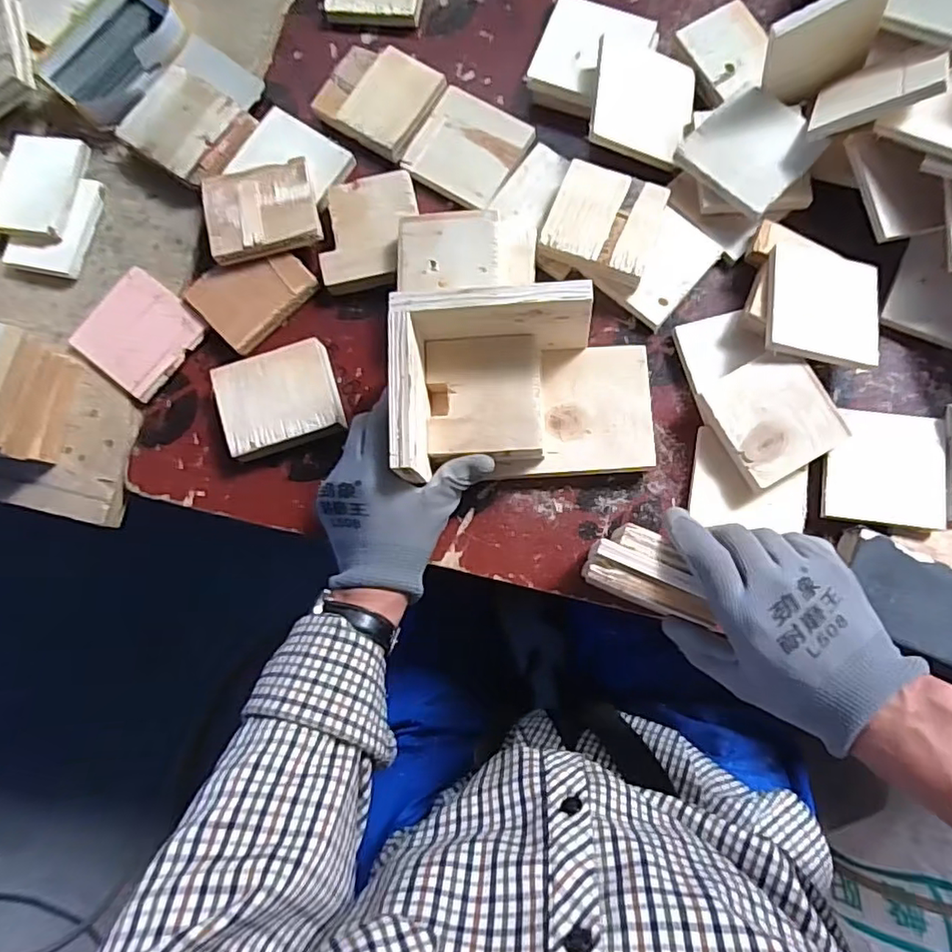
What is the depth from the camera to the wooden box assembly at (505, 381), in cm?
43.5
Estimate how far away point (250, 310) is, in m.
0.491
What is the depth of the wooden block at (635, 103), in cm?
49.5
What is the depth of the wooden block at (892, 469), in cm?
46.4
